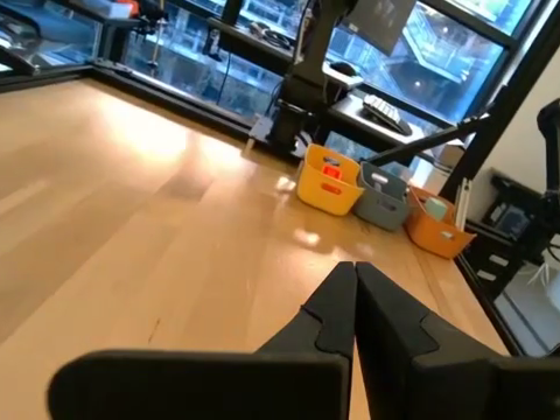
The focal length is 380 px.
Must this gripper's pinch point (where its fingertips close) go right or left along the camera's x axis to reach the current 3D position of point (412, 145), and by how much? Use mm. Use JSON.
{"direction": "right", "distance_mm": 243}

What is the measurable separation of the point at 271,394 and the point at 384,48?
4.859 ft

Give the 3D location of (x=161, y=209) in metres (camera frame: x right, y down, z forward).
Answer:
(-0.132, -0.001, 0.442)

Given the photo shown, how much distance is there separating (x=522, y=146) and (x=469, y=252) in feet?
9.346

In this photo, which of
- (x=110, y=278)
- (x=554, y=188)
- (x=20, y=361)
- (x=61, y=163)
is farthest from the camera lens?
(x=554, y=188)

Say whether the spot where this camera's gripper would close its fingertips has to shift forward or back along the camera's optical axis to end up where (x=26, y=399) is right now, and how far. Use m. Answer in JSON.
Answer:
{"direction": "forward", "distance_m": 0.109}

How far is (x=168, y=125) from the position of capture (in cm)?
67.7

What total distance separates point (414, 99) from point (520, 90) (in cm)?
306.1

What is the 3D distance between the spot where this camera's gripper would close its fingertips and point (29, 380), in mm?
215

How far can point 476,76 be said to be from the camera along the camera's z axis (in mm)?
3355

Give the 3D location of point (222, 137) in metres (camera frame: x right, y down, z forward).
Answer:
(-0.107, -0.138, 0.732)

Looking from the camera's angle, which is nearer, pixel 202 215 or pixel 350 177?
pixel 202 215

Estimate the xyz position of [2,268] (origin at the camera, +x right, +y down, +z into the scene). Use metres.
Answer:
(-0.200, 0.043, 0.293)

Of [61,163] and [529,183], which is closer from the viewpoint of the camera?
[61,163]

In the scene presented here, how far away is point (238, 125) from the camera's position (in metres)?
0.797

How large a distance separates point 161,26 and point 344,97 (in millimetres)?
1704

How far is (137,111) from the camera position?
0.675 meters

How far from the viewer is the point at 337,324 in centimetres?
6.6

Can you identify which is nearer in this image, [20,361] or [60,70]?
[20,361]

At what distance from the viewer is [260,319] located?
0.344 metres

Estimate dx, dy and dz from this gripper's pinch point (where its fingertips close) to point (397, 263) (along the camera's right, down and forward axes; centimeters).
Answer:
(15.4, 6.0, 44.2)

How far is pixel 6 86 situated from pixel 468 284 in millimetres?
731

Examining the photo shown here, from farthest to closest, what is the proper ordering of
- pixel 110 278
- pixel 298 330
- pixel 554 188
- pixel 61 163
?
pixel 554 188
pixel 61 163
pixel 110 278
pixel 298 330

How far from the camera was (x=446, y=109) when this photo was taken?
3479 millimetres

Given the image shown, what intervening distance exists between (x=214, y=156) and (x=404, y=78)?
3266 millimetres

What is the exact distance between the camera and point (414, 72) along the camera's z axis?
338.9 cm

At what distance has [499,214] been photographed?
3.383 meters
